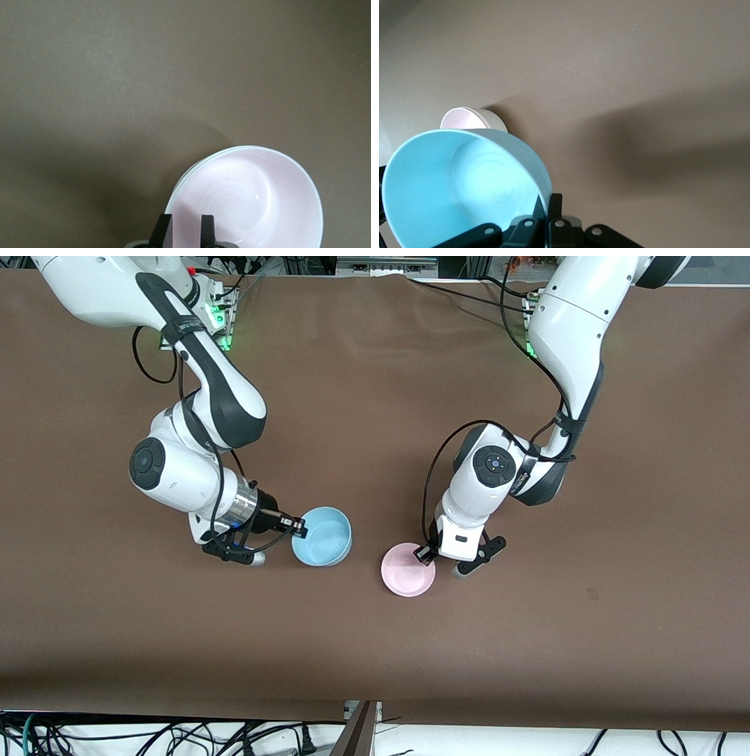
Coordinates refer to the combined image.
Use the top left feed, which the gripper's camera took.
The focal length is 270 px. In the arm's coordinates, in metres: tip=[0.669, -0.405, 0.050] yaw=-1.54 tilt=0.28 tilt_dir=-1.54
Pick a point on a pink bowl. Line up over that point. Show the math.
Pink bowl: at (256, 217)
Where the gripper would land: (177, 212)
Error right in the image: about 0.063 m
Error up in the image: about -0.013 m
Image right, in the arm's axes = (cos(yaw), sin(yaw)) = (cos(-1.54), sin(-1.54)) = (0.031, -1.000)
Image up, in the arm's axes = (-sin(yaw), cos(yaw)) = (1.000, 0.031)
Move = error right * image right + error up * image up = 0.063 * (0.031, -1.000) + (-0.013) * (1.000, 0.031) = (-0.011, -0.063) m
New position = tip + move = (0.669, -0.405) + (-0.011, -0.063) = (0.658, -0.468) m
Distance to move = sqrt((-0.011)^2 + (-0.063)^2) = 0.064 m
Lined up before the move (within 0.02 m)? 0.064 >= 0.02, so no
